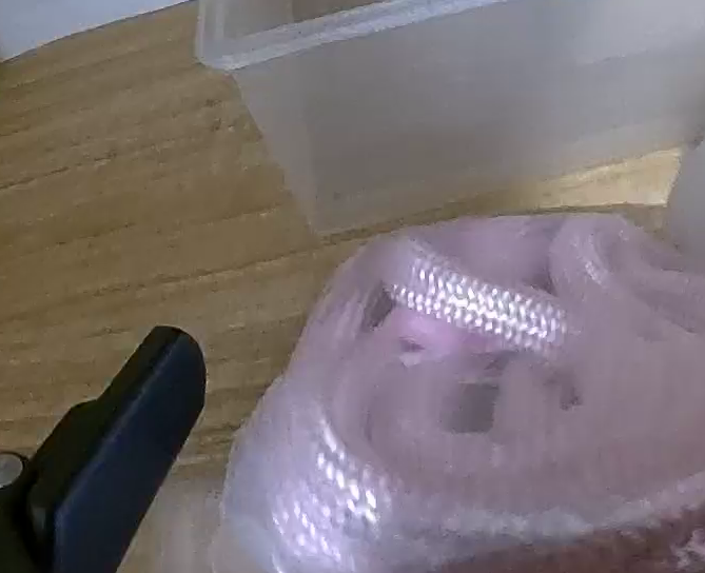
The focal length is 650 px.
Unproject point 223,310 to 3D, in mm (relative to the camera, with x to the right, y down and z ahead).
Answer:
(-36, 7, 178)

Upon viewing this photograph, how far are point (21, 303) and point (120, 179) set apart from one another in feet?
0.179

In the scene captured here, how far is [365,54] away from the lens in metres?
0.123

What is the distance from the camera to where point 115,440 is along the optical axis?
84 millimetres

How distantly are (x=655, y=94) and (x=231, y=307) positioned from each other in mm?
129

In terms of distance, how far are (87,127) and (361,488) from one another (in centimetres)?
19.3

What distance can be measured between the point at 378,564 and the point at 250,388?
0.285ft

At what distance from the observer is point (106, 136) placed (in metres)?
0.222

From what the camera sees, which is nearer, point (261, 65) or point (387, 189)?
point (261, 65)

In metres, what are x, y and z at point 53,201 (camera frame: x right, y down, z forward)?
(-0.107, -0.025, 0.212)

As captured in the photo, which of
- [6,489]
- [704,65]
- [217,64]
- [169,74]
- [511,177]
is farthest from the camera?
[169,74]

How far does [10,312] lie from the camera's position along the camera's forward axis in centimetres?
19.2

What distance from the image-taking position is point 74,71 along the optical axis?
0.247m

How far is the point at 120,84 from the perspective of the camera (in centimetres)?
23.5

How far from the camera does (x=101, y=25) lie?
10.24 inches

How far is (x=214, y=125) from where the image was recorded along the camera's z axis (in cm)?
21.4

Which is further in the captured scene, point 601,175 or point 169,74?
point 169,74

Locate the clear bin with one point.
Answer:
[582,15]
